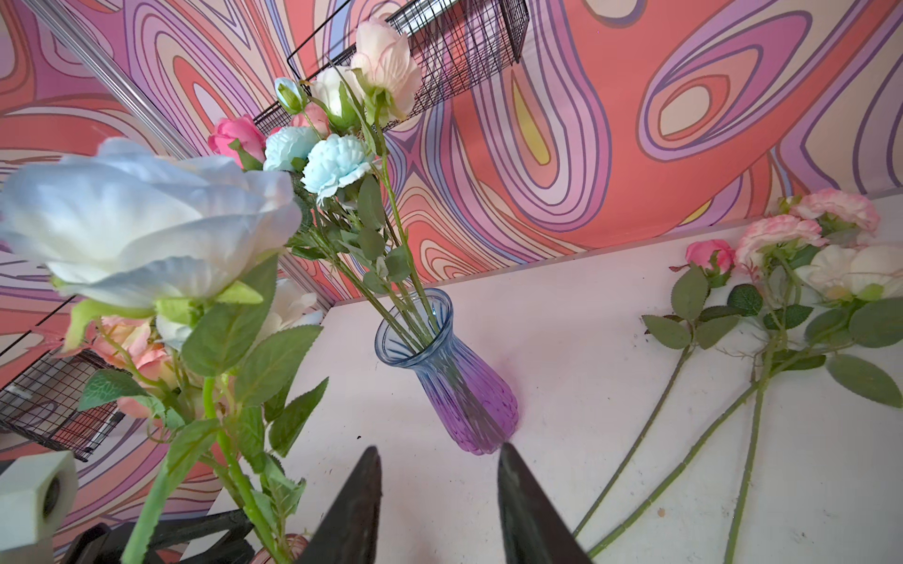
<question>Taking error as where the robot ended minus where it should be, in image x increasing rightward: if it should be at the purple vase but ended at the pink rose at [240, 128], is the error negative or positive?
(A) negative (B) positive</question>
<answer>A</answer>
<question>If you pan a magnifier upward starting at the photo's bottom edge, which of the purple vase or the pink rose at [240, 128] does it pass over first?
(A) the pink rose (B) the purple vase</question>
<answer>B</answer>
<question>Seen from the wrist camera, if the gripper carried a box over to the purple vase, which way would the gripper move, right or left?
(A) left (B) right</question>
<answer>B</answer>
<question>If the photo were a map with north at the top, would the pink rose at [240, 128] be north of the purple vase?
(A) yes (B) no</question>
<answer>A</answer>
